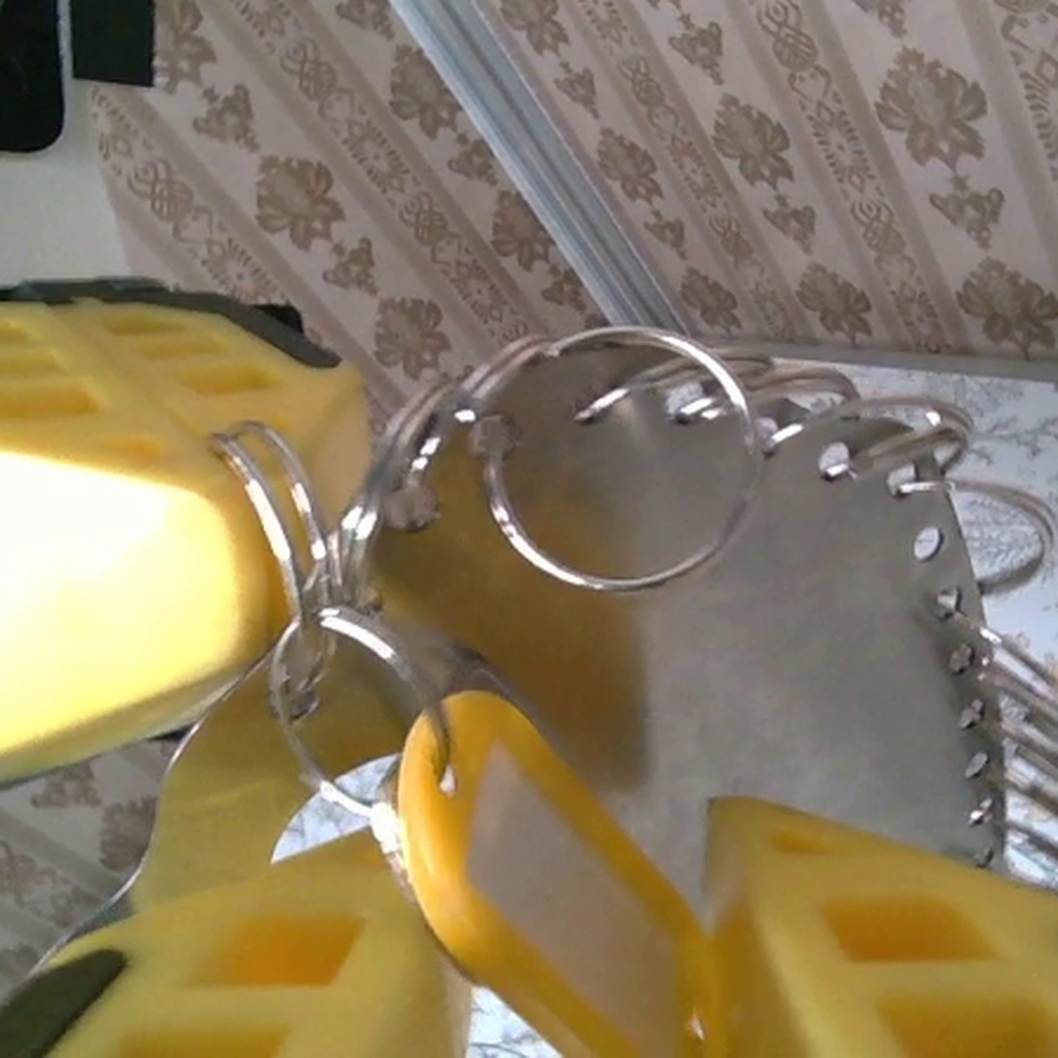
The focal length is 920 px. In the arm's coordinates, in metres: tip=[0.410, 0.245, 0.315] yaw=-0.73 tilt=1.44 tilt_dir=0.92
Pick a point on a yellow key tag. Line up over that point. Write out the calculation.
Yellow key tag: pixel (540, 870)
Spot straight below the gripper: (593, 842)
Error right in the picture ≈ 0.004 m
Error up in the picture ≈ -0.014 m
Picture right, in the arm's axes = (cos(yaw), sin(yaw)) = (cos(-0.73), sin(-0.73)) = (0.745, -0.667)
Picture up, in the arm's axes = (-sin(yaw), cos(yaw)) = (0.667, 0.745)
Move = error right * picture right + error up * picture up = 0.004 * (0.745, -0.667) + (-0.014) * (0.667, 0.745) = (-0.006, -0.013) m
Goal = tip + move = (0.410, 0.245) + (-0.006, -0.013) = (0.404, 0.232) m
Length of the move = sqrt((-0.006)^2 + (-0.013)^2) = 0.014 m
Lined up before the move (within 0.02 m)? 0.014 < 0.02, so yes
